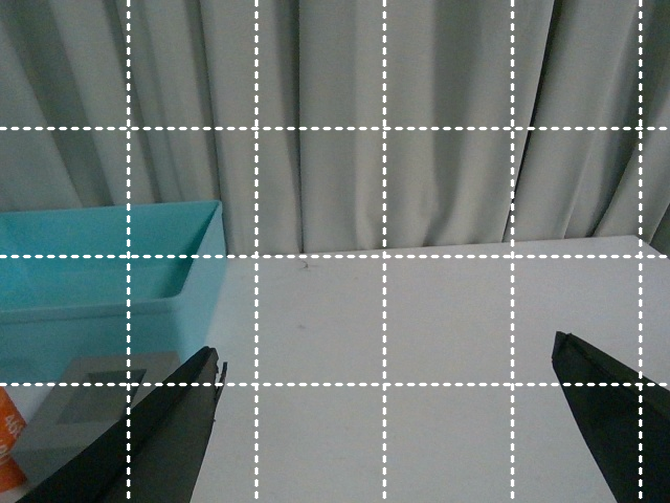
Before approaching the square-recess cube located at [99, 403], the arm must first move 20.2 centimetres to the left and 20.5 centimetres down.
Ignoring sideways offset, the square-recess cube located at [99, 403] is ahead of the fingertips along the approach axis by 15.7 centimetres.
